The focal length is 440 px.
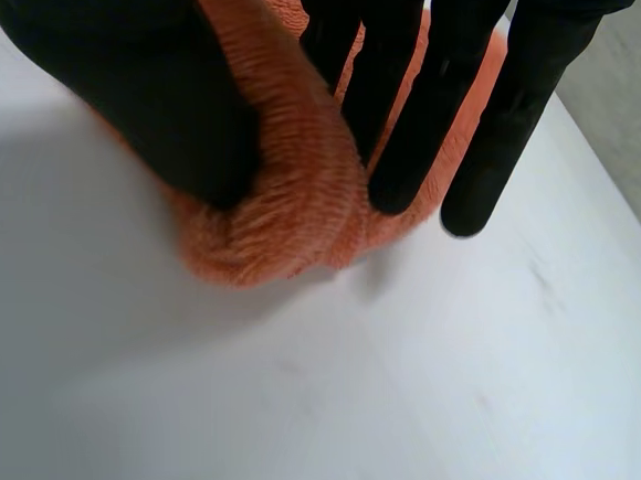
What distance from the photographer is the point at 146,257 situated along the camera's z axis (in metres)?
0.116

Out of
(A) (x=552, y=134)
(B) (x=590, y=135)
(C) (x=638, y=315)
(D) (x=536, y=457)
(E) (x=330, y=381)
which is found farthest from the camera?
(B) (x=590, y=135)

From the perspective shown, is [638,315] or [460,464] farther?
[638,315]

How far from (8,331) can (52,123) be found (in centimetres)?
5.6

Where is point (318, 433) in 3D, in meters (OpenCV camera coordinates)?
(0.000, 0.056, 0.126)

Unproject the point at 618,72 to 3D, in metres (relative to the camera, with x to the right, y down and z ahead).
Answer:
(0.362, -0.204, 0.515)

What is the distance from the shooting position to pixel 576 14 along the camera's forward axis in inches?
3.74

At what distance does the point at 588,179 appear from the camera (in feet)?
1.520

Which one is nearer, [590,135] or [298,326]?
[298,326]

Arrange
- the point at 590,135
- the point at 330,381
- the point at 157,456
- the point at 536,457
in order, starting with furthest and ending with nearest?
the point at 590,135 > the point at 536,457 > the point at 330,381 > the point at 157,456

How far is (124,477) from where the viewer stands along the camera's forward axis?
9.2cm

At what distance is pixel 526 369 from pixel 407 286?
0.275 ft

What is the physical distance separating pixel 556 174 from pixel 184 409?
383mm

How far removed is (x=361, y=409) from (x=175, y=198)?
0.087 m

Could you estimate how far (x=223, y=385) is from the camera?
0.114 m

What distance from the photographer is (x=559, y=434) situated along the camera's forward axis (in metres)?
0.205

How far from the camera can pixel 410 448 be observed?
0.144 meters

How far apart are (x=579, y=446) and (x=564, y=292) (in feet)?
0.326

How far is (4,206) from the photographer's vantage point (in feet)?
0.326

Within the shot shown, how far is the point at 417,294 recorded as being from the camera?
7.17 inches

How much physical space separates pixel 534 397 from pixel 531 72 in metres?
0.159

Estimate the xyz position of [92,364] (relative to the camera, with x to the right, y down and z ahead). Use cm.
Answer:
(-5.1, 2.8, 9.7)
